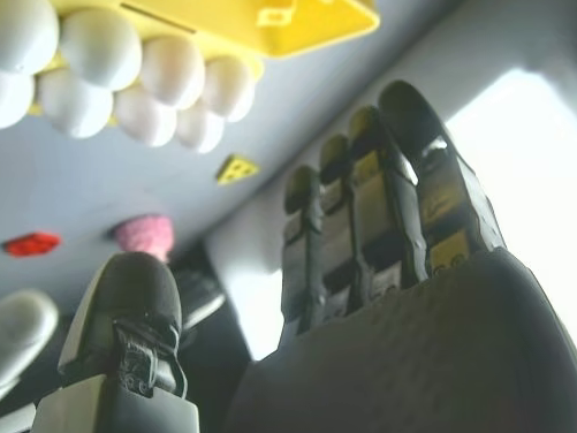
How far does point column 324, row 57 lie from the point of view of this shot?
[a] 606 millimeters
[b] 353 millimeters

b

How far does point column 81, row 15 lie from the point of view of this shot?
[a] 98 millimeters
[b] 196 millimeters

b

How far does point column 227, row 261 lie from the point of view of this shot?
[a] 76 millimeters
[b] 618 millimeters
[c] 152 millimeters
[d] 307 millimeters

b

